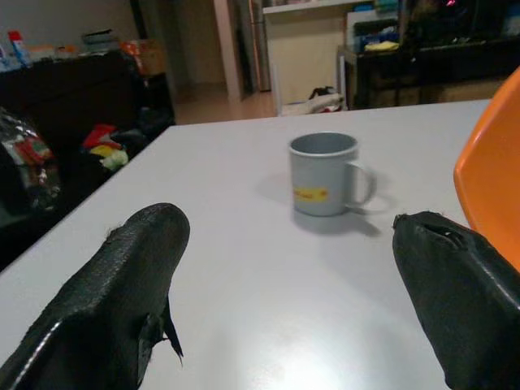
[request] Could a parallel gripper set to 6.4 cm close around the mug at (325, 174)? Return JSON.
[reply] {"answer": false}
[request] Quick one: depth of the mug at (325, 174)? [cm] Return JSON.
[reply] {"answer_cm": 35}
